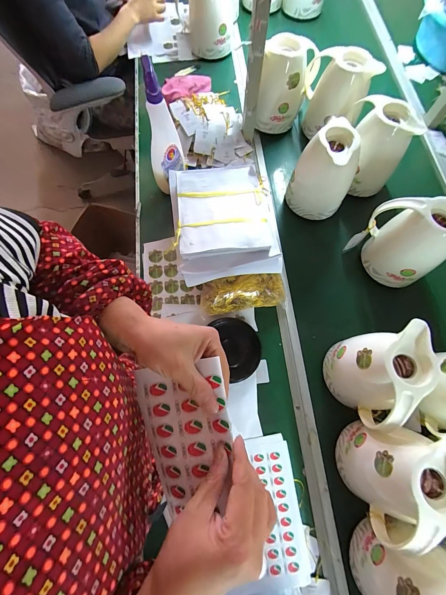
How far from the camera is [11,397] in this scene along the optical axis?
7.51 inches

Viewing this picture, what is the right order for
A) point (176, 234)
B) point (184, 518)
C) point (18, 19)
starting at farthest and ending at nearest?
point (18, 19) → point (176, 234) → point (184, 518)

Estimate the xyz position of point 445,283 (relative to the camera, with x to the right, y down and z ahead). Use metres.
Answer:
(0.529, -0.033, 0.672)

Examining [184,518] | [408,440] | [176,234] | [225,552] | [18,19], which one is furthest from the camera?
[18,19]

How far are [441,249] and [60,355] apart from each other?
0.672 m

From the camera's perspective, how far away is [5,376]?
0.190 meters

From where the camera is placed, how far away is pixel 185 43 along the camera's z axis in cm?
77.2

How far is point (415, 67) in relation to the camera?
0.921 m

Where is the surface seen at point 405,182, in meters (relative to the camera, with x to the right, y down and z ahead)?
(0.594, -0.372, 0.917)

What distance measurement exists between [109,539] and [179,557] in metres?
0.060

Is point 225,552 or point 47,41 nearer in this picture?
point 225,552

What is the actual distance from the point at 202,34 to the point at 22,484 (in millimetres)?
1071

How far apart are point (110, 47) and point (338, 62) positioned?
56.5cm

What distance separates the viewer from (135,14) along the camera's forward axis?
0.662 metres

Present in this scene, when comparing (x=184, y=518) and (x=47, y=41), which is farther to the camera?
(x=47, y=41)

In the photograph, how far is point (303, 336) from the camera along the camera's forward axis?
67.3cm

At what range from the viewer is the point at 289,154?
87.9cm

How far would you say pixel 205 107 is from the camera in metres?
0.735

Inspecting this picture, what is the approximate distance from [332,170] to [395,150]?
183 mm

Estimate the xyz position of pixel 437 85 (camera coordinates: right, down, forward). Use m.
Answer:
(0.702, -0.692, 0.922)

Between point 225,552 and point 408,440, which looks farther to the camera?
point 408,440

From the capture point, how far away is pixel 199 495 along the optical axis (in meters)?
0.256

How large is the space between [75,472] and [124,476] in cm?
7.0
